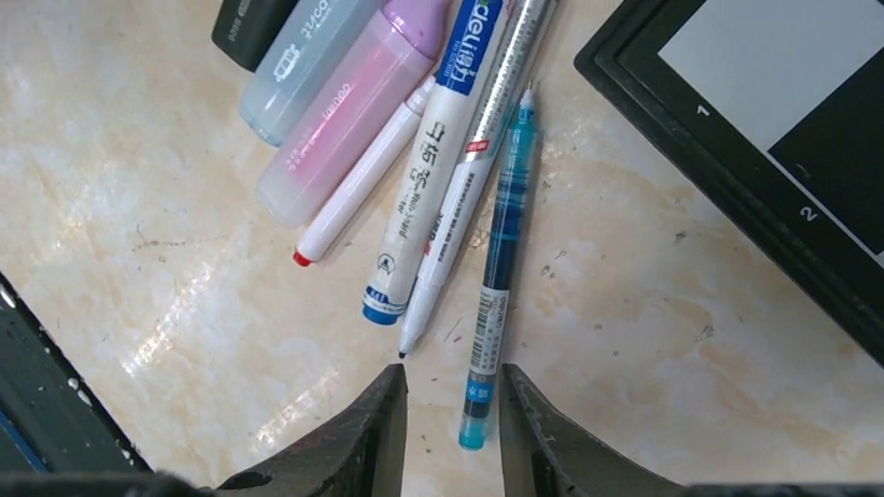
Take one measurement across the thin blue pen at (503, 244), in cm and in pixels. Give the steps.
Physical size ≈ 12.3 cm
Edge pixels: (468, 449), (531, 83)
Size in the image = √((531 - 468)² + (449 - 83)²) = 371 px
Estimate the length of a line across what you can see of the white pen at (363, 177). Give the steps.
Physical size ≈ 8.0 cm
Edge pixels: (298, 264), (433, 85)
Size in the image = √((433 - 298)² + (264 - 85)²) = 224 px
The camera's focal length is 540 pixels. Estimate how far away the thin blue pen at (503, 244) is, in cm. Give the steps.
Distance = focal length × physical size / size in the image = 540 × 12.3 / 371 = 17.9 cm
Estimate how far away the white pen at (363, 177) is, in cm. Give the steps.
Distance = focal length × physical size / size in the image = 540 × 8.0 / 224 = 19.3 cm
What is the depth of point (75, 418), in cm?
27.8
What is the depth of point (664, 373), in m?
0.17
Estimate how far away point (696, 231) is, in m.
0.16
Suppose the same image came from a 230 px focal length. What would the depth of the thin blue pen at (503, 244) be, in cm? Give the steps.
Distance = focal length × physical size / size in the image = 230 × 12.3 / 371 = 7.6 cm
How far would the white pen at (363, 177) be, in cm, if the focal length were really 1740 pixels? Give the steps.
Distance = focal length × physical size / size in the image = 1740 × 8.0 / 224 = 62.1 cm
